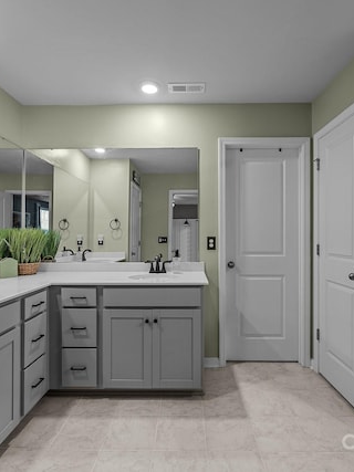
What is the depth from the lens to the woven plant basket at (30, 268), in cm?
305.2
